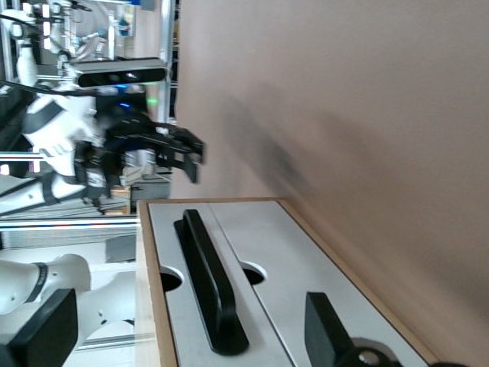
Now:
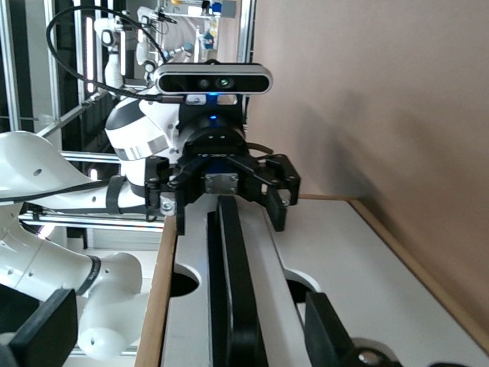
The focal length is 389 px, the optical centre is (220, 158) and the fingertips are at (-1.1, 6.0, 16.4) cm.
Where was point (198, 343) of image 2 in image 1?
[194, 320]
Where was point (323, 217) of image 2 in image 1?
[260, 216]
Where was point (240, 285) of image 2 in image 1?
[221, 278]
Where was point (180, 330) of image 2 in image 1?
[179, 313]
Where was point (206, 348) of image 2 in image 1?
[200, 322]
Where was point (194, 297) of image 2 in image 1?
[182, 289]
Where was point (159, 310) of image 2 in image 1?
[161, 302]
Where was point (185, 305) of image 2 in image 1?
[177, 296]
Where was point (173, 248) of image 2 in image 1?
[155, 254]
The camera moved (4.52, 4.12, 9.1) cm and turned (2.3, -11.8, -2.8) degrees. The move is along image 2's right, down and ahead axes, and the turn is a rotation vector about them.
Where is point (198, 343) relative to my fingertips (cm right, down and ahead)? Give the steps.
Match in image 1: (194, 320)
Lens distortion: small
Corrected for the turn = (194, 320) rotated by (-2.3, 11.8, 2.8) degrees = (266, 340)
Parallax in x = 266 - 198 = 68 px
Pixels from centre = 266 - 220 = 46 px
Depth = (focal length × move right - pixels from centre × move ahead) / parallax = (389 × 4.52 - 46 × 9.1) / 68 = (1758.28 - 418.6) / 68 = 1339.68 / 68 = 19.7 cm
Right of the camera = (x - centre x) × depth / focal length = (198 - 220) × 19.7 / 389 = -1.1 cm
Down from the camera = (y - centre y) × depth / focal length = (343 - 158) × 19.7 / 389 = 9.4 cm
Offset = (right, down, depth) - fingertips = (-1.1, 9.4, 19.7) - (-1.1, 6.0, 16.4) = (0.0, 3.4, 3.3) cm
Between the fingers? no
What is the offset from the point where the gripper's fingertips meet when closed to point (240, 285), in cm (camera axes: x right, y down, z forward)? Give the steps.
Match in image 1: (221, 278)
Lens distortion: small
Corrected for the turn = (221, 278) rotated by (-2.3, 11.8, 2.8) degrees = (296, 300)
Parallax in x = 296 - 240 = 56 px
Pixels from centre = 296 - 220 = 76 px
Depth = (focal length × move right - pixels from centre × move ahead) / parallax = (389 × 4.52 - 76 × 9.1) / 56 = (1758.28 - 691.6) / 56 = 1066.68 / 56 = 19.0 cm
Right of the camera = (x - centre x) × depth / focal length = (240 - 220) × 19.0 / 389 = 1.0 cm
Down from the camera = (y - centre y) × depth / focal length = (285 - 158) × 19.0 / 389 = 6.2 cm
Offset = (right, down, depth) - fingertips = (1.0, 6.2, 19.0) - (-1.1, 6.0, 16.4) = (2.1, 0.2, 2.6) cm
Between the fingers? no
